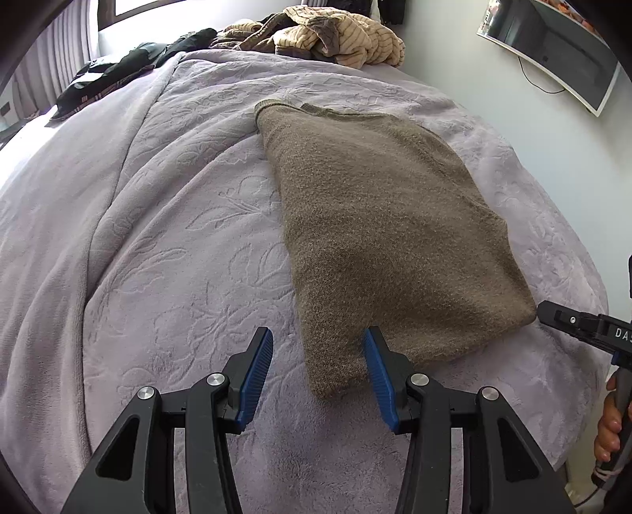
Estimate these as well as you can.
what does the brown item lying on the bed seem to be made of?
Soft, fuzzy fabric
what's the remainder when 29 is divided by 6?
The remainder is 5.
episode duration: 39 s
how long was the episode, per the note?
The episode lasted 39 s.
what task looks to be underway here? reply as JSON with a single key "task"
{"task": "folding or handling a brown cloth item on a bed"}
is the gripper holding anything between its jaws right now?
No, nothing gripped.
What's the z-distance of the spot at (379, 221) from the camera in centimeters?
14.8
